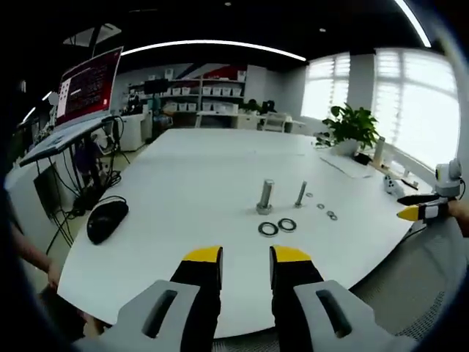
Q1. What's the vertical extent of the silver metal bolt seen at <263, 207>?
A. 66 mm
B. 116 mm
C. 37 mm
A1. A

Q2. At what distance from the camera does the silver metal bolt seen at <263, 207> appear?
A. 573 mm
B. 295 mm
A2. B

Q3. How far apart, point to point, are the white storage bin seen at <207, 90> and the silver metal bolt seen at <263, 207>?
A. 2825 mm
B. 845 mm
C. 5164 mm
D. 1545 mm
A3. C

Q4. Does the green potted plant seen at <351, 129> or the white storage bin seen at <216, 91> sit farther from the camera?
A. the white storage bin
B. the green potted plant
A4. A

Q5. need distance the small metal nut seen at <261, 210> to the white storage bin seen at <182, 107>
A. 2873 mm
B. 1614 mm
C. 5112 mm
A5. C

